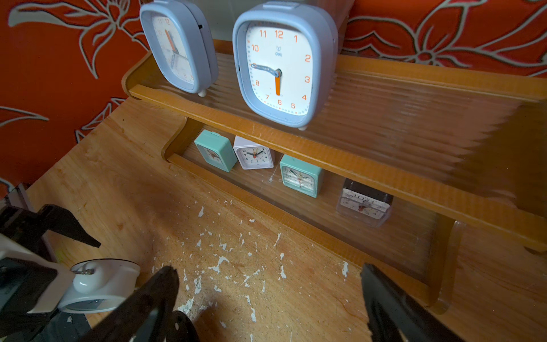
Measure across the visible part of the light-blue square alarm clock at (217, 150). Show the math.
True span: about 7.9 cm
Edges: (198, 136), (234, 163)
Apparent span = sqrt((234 - 198)^2 + (163 - 136)^2) = 45 px
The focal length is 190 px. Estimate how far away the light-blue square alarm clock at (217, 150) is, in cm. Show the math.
Distance = focal length * true span / apparent span = 190 * 7.9 / 45 = 33.4 cm
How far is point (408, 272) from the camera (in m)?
0.253
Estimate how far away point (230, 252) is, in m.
0.316
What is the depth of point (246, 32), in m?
0.172
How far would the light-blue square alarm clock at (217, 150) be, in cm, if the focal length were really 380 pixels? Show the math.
Distance = focal length * true span / apparent span = 380 * 7.9 / 45 = 66.7 cm
